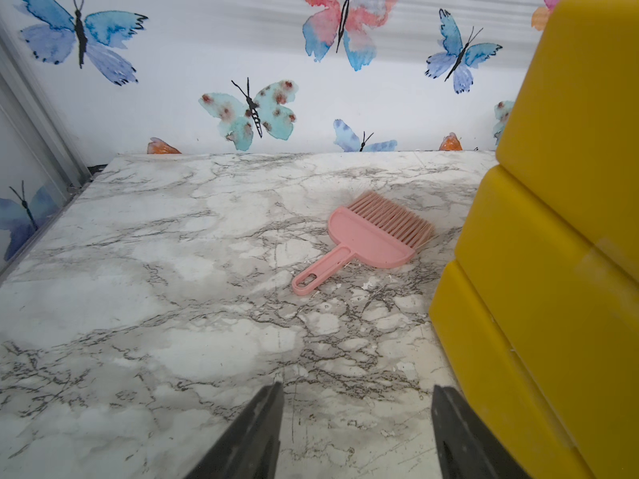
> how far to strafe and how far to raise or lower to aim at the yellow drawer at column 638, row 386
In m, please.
0.103m to the right; 0.001m up
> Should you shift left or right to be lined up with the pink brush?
right
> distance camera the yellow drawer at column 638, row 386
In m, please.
0.097m
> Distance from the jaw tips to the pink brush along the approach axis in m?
0.235m
